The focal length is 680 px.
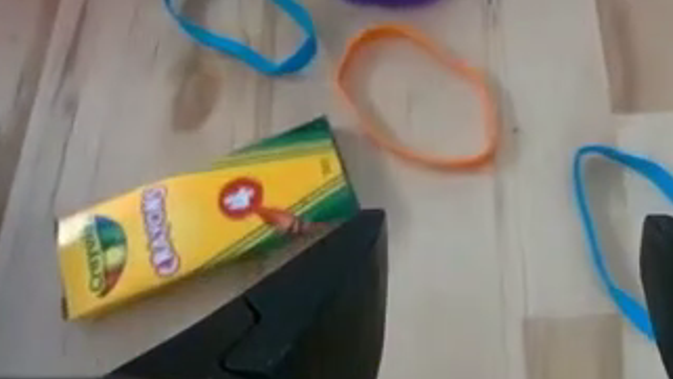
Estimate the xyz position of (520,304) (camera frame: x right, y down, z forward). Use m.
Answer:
(0.059, 0.037, 0.213)

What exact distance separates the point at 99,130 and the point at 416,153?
0.122 metres

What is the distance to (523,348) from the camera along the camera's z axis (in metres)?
0.209

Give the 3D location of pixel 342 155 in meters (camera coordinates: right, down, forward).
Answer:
(0.003, -0.012, 0.247)

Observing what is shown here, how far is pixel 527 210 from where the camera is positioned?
22.4cm

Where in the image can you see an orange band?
[418,97]

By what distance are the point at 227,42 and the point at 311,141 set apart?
63 mm

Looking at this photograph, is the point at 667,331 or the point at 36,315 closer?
the point at 667,331

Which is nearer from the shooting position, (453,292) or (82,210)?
(453,292)

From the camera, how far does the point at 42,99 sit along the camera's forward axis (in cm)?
28.4

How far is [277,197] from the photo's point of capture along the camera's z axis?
0.233m

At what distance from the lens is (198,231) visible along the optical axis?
0.767 ft

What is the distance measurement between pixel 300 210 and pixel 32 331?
9.9cm

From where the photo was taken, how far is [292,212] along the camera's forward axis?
0.229 meters

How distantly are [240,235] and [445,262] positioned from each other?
67 mm

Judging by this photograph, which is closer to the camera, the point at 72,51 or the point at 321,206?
the point at 321,206

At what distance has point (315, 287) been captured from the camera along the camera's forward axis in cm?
8.1

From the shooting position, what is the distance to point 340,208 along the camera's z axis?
228 mm

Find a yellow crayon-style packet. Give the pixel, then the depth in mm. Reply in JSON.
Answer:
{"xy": [206, 218], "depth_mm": 235}
